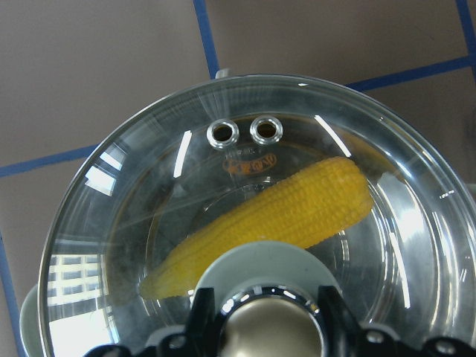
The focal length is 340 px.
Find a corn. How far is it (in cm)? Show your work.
Pixel: (324, 198)
Endpoints: (141, 294), (364, 178)
Size in the image = √((364 - 141)² + (294 - 178)²) = 251 px
Real size ≈ 17.2 cm
Distance from the camera = focal length · real size / size in the image = 340 · 17.2 / 251 = 23.3 cm
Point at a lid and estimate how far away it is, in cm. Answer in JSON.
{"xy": [204, 149], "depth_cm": 23.6}
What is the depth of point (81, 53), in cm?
33.0
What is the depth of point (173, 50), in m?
0.327
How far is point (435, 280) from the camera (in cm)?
20.9
